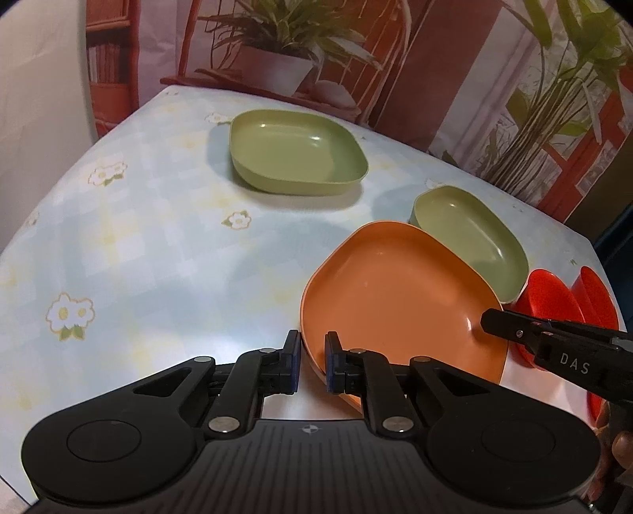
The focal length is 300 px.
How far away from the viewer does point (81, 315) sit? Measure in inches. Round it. 7 inches
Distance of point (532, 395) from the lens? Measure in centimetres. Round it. 21 centimetres
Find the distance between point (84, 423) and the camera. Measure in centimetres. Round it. 5 centimetres
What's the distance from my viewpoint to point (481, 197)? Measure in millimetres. 402 millimetres
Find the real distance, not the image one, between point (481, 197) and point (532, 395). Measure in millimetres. 308 millimetres
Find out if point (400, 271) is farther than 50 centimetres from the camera no
